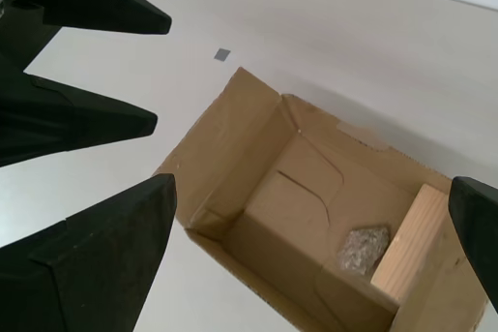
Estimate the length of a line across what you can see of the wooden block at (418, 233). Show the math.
Actual size ≈ 12.5 cm
Opposite edges: (385, 293), (441, 192)
Apparent size = sqrt((441 - 385)^2 + (293 - 192)^2) = 115 px
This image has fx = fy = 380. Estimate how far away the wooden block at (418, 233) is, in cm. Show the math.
Depth = focal length * actual size / apparent size = 380 * 12.5 / 115 = 41.3 cm
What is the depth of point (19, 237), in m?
0.607
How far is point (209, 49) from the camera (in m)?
0.676
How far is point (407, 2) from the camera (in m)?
0.614
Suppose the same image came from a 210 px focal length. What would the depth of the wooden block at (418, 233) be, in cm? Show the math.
Depth = focal length * actual size / apparent size = 210 * 12.5 / 115 = 22.8 cm
